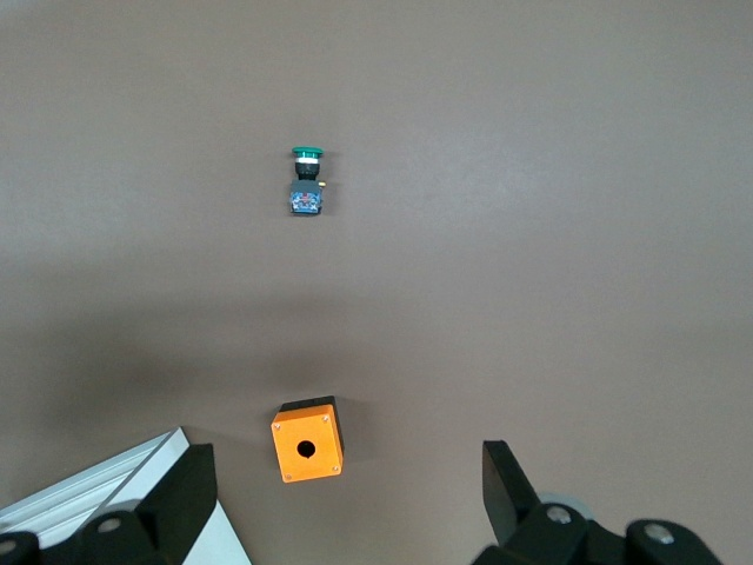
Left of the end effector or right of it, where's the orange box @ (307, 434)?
That's left.
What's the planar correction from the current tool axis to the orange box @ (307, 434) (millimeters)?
It's 72 millimeters to the left and 165 millimeters down in the gripper's frame.
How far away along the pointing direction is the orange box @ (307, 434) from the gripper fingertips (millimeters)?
Roughly 368 millimeters.
